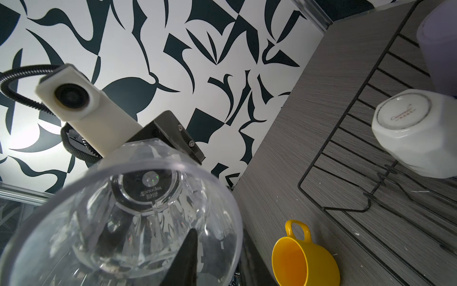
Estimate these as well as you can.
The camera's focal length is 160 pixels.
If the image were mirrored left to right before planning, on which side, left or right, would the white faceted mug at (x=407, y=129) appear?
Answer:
left
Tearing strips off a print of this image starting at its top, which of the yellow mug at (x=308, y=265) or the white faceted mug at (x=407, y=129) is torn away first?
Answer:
the white faceted mug
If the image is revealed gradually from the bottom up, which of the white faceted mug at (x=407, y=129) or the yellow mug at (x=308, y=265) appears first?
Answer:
the yellow mug
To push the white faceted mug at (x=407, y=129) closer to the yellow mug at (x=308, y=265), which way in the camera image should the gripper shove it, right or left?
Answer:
left
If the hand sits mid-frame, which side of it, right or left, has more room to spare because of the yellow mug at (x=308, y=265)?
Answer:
left
